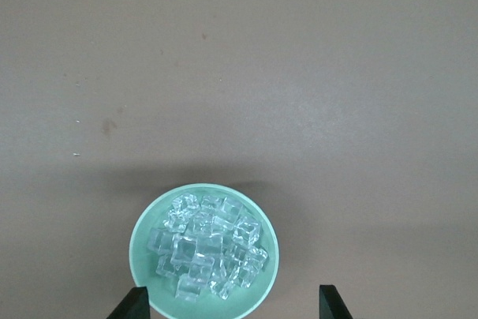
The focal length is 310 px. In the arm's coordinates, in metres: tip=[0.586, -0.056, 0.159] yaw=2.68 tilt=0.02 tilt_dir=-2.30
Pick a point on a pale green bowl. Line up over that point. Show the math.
Pale green bowl: pixel (210, 311)
Going straight down, the gripper lands at: (241, 229)
Gap right in the image ≈ -0.031 m
Gap up in the image ≈ -0.081 m
Image right, in the arm's axes = (cos(yaw), sin(yaw)) = (cos(2.68), sin(2.68)) = (-0.895, 0.445)
Image up, in the arm's axes = (-sin(yaw), cos(yaw)) = (-0.445, -0.895)
Move = gap right · image right + gap up · image up = -0.031 · (-0.895, 0.445) + (-0.081) · (-0.445, -0.895) = (0.064, 0.059) m
Goal = tip + move = (0.586, -0.056) + (0.064, 0.059) = (0.650, 0.003) m
Length of the move = √(0.064² + 0.059²) = 0.087 m
Lined up already (within 0.02 m)? 0.087 ≥ 0.02, so no
